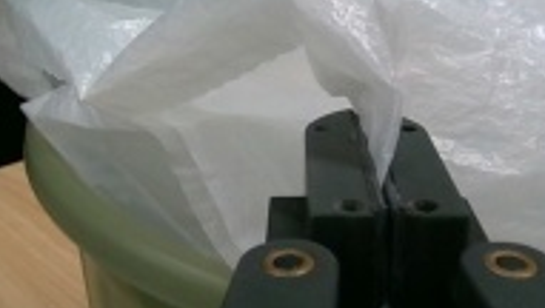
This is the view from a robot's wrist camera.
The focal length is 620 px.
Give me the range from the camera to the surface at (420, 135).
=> 0.105m or so.
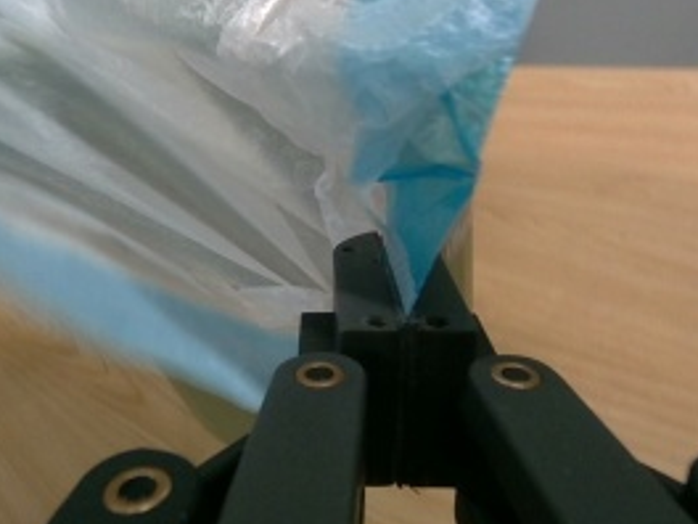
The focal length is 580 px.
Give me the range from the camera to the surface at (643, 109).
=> 0.464m or so.
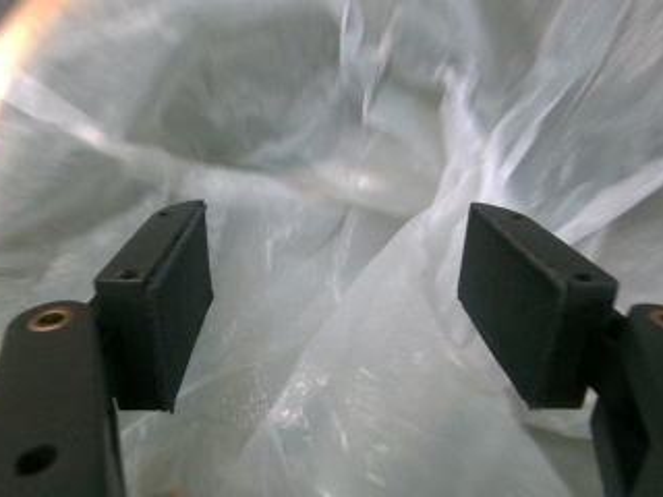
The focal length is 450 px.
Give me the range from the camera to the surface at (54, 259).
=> 0.304m or so.
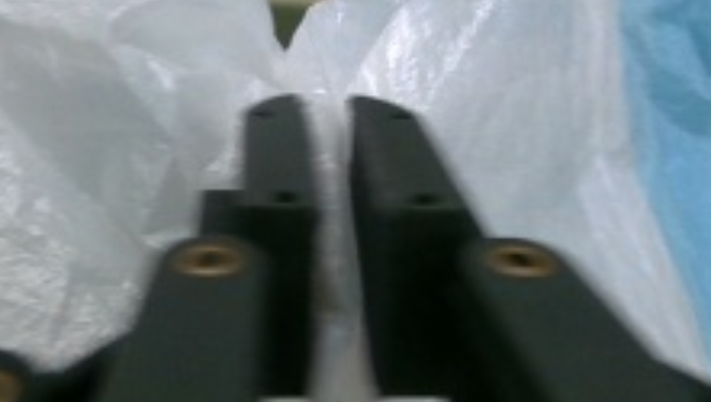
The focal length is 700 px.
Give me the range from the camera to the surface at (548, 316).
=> 0.065m or so.
